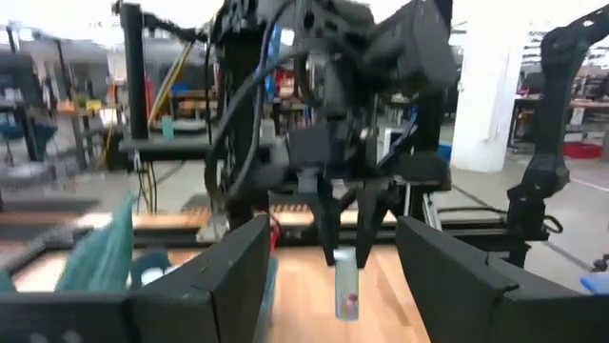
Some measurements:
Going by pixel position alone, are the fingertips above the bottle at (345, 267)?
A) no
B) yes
B) yes
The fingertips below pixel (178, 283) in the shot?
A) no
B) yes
A) no
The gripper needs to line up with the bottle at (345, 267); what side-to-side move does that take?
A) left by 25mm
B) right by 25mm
B) right by 25mm
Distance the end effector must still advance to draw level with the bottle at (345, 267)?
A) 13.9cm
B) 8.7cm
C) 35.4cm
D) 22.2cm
A) 13.9cm
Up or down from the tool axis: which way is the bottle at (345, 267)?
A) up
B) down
B) down
